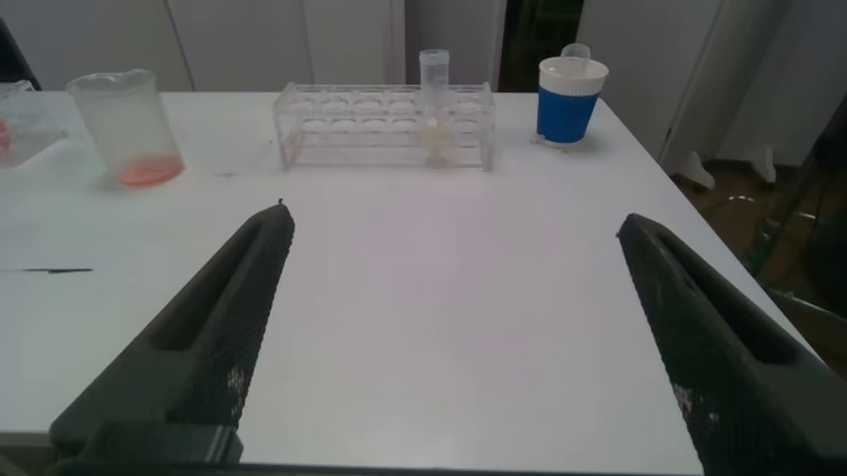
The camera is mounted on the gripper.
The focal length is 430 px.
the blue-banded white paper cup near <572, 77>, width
6.7 cm.
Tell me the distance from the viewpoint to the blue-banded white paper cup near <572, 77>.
46.9 cm.
